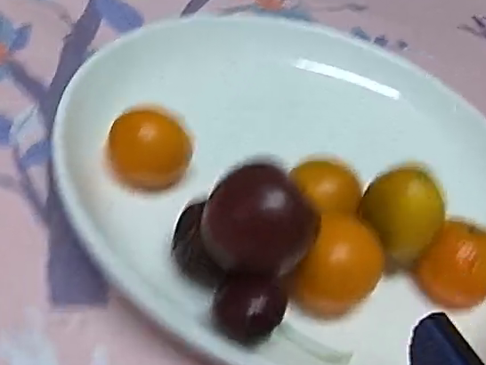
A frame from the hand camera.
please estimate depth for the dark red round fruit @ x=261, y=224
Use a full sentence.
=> The dark red round fruit @ x=261, y=224 sits 17.1 cm from the camera.
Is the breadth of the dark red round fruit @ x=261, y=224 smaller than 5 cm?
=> Yes
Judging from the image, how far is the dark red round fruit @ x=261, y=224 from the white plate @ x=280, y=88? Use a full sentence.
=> The white plate @ x=280, y=88 lies at a distance from the dark red round fruit @ x=261, y=224 of about 17.1 cm.
